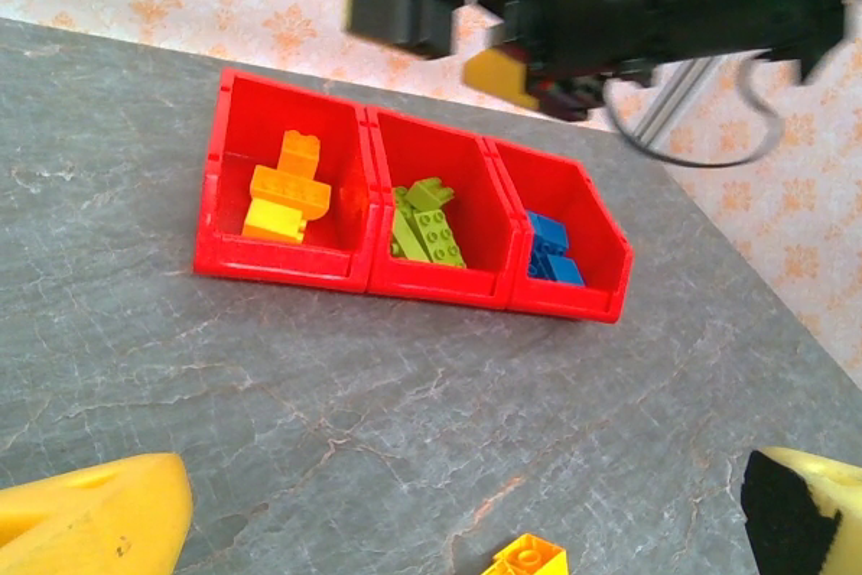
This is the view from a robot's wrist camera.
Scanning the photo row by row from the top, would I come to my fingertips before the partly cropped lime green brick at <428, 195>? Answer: no
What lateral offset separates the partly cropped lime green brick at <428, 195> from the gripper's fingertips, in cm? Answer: 3.2 centimeters left
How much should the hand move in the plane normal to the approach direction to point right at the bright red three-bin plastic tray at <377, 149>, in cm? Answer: 7.0 centimeters left; 4.1 centimeters down
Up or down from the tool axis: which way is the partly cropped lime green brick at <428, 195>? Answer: down
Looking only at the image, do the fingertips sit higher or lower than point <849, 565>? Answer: higher
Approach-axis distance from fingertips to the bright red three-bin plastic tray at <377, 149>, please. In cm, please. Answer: 39.0 centimeters
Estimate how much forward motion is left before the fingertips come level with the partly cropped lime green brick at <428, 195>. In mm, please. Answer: 420 millimeters
